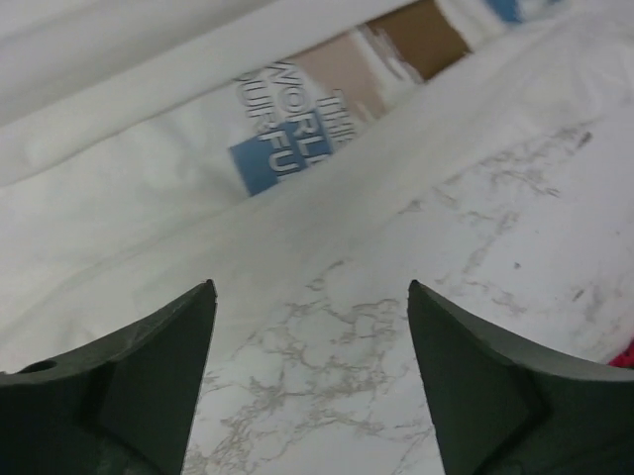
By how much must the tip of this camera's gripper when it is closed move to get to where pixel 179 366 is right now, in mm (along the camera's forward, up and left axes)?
(-38, -16, 37)

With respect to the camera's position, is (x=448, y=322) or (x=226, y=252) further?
(x=226, y=252)

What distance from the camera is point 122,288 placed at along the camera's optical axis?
0.639 ft

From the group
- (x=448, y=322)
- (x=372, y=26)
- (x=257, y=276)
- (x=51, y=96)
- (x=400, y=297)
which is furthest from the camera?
(x=400, y=297)

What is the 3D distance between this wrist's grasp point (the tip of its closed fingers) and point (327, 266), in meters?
0.080

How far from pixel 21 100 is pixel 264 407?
209mm

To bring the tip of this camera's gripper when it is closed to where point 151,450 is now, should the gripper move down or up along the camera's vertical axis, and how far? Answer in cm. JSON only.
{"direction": "down", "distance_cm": 3.0}

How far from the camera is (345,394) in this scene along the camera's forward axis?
0.876ft

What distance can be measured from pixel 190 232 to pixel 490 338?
15.1 cm

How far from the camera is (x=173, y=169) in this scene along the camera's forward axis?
0.183 m

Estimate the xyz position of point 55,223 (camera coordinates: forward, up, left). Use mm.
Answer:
(174, 7, 118)

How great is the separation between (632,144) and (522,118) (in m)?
0.107

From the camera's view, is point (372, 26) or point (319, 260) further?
point (319, 260)

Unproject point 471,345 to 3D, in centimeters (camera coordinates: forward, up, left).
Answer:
(9.0, -2.5, -3.6)

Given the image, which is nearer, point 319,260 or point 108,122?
point 108,122

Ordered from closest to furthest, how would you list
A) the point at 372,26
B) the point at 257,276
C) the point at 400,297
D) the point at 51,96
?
the point at 51,96 → the point at 372,26 → the point at 257,276 → the point at 400,297

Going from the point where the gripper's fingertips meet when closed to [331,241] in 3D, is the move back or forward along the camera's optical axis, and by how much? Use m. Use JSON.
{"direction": "forward", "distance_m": 0.075}

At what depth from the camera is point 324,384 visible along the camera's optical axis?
0.847 ft

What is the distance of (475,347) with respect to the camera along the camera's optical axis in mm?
88

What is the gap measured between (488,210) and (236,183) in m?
0.165

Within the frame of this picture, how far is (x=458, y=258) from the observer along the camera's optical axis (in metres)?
0.258

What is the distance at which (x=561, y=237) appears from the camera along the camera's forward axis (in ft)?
0.930

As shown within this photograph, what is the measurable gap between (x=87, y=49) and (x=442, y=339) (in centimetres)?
17.5

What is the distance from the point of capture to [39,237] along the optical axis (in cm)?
17.4

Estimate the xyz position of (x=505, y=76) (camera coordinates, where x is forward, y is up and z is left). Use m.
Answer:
(0.224, 0.095, -0.111)

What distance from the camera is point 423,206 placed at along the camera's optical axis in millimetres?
236

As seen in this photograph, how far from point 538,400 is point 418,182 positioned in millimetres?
178
